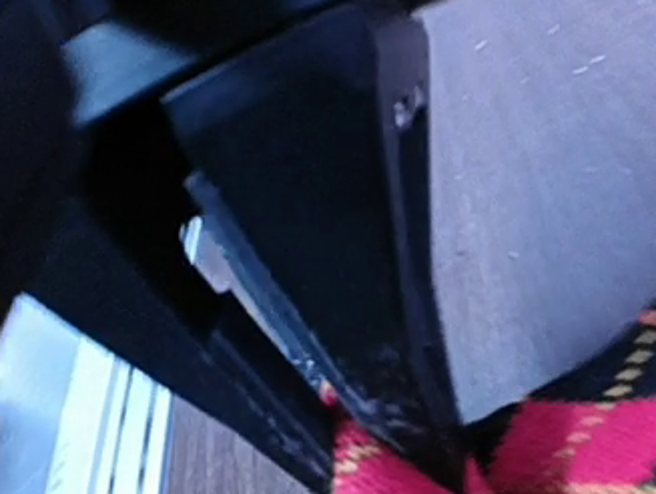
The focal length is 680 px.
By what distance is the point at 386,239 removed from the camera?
0.072 m

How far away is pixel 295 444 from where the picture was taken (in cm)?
9.5

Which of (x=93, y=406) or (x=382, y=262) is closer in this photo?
(x=382, y=262)

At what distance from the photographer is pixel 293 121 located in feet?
0.208

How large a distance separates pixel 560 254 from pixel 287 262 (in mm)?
83

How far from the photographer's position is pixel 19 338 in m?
0.606

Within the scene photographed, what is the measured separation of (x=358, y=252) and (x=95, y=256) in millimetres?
30

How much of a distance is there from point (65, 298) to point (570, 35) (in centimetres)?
15.3

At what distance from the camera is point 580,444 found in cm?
9.9

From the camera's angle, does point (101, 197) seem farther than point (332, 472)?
No

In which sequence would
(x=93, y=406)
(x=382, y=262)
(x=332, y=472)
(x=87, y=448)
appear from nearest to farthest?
(x=382, y=262), (x=332, y=472), (x=87, y=448), (x=93, y=406)

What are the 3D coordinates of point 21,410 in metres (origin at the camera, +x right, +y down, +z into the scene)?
(-0.230, 0.115, 0.461)

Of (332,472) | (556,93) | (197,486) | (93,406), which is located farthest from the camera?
(93,406)

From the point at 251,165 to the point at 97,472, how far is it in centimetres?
25.8

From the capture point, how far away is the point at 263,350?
9.4cm

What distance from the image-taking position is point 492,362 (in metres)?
0.137

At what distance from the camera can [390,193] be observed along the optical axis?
0.068 metres

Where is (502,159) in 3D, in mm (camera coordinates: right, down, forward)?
(44, -23, 170)

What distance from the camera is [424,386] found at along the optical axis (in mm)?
87

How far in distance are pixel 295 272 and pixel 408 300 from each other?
1.3 centimetres

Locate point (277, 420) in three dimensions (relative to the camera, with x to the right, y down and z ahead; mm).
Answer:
(-7, 24, 92)

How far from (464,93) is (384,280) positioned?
14.2 cm

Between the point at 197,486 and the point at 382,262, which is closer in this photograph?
the point at 382,262
